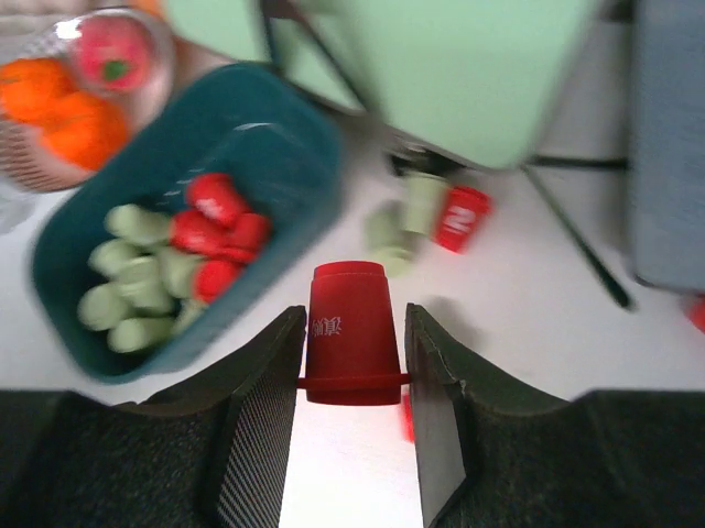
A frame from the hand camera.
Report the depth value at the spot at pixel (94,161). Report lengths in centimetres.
The spot at pixel (94,161) sits about 38.3 centimetres away.
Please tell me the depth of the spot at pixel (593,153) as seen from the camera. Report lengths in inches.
Roughly 12.6 inches from the viewpoint.
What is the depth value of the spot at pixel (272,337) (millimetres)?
About 113 millimetres from the camera.
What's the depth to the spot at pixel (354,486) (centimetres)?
Somewhere near 29.2 centimetres.
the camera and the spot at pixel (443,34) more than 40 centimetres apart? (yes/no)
no
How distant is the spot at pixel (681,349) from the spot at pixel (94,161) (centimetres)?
approx 47.8 centimetres
